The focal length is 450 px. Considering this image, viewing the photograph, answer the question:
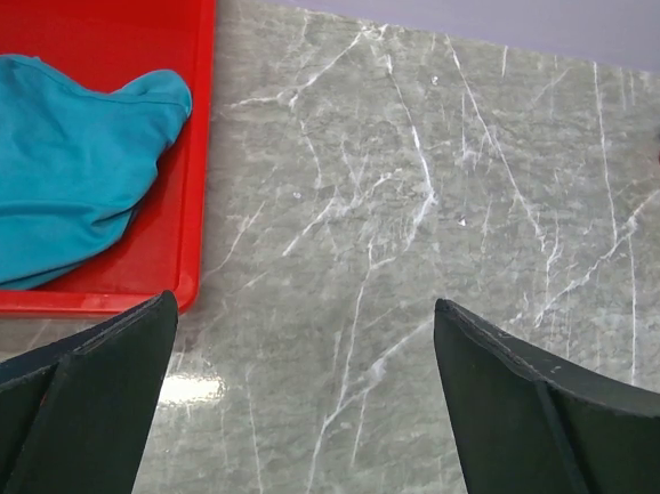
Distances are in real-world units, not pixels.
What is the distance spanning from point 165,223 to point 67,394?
1.052 feet

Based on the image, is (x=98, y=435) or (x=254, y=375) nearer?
(x=98, y=435)

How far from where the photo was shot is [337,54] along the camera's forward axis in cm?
53.6

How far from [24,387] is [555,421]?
0.289 ft

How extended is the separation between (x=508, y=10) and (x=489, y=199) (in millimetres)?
275

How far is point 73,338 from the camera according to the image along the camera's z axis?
102mm

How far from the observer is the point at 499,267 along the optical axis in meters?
0.462

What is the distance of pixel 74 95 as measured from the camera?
0.404 m

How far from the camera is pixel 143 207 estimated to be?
388 mm

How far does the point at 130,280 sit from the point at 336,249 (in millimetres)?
182

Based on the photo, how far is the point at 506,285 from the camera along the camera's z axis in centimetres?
45.5

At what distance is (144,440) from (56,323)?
0.264 m

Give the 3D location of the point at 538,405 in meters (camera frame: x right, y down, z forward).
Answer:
(0.036, 0.027, 0.077)

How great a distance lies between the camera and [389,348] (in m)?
0.396

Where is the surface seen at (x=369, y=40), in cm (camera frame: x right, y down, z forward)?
(4.9, -25.8, 56.1)

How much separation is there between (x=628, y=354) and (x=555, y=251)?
12.5 cm

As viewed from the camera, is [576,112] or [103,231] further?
[576,112]

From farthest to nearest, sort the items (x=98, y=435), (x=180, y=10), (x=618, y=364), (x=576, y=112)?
1. (x=576, y=112)
2. (x=180, y=10)
3. (x=618, y=364)
4. (x=98, y=435)

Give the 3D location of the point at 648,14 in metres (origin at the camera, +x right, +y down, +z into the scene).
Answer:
(0.427, -0.313, 0.607)

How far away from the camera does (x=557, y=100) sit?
23.73 inches

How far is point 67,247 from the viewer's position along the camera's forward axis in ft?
1.083

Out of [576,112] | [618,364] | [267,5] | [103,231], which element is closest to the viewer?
[103,231]

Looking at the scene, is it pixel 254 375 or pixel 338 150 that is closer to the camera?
pixel 254 375
